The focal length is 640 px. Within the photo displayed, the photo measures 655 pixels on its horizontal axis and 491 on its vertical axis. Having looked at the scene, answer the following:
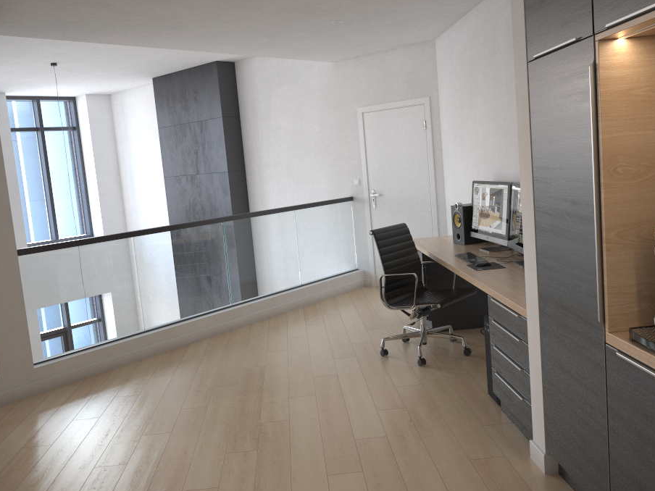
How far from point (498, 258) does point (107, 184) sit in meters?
8.08

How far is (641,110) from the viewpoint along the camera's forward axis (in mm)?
2236

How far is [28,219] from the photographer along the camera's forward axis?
10348 millimetres

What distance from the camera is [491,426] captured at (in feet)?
11.9

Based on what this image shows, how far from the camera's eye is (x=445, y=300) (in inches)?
184

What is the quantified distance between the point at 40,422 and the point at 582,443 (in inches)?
133

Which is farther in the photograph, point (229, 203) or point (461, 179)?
point (229, 203)

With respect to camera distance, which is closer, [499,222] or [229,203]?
[499,222]

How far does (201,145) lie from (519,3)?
6.68 m

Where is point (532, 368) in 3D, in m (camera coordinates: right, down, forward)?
(0.98, 0.59, 3.12)

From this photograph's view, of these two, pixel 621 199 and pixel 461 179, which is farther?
pixel 461 179

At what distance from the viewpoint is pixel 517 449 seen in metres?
3.32

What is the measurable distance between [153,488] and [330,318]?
3336mm

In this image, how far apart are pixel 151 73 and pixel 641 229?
26.3 ft

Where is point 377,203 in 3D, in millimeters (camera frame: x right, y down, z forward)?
(587, -487, 7512)

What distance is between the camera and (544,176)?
275cm

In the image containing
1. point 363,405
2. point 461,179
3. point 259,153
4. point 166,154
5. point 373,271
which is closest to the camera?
point 363,405

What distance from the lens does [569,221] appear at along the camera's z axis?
255 cm

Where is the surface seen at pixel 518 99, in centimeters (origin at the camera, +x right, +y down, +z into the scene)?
(87, -67, 295)

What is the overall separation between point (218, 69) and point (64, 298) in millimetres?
4465

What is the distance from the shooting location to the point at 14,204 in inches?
383

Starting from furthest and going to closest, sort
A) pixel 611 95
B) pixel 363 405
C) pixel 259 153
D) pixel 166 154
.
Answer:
1. pixel 166 154
2. pixel 259 153
3. pixel 363 405
4. pixel 611 95

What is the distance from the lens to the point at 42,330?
4.95 metres
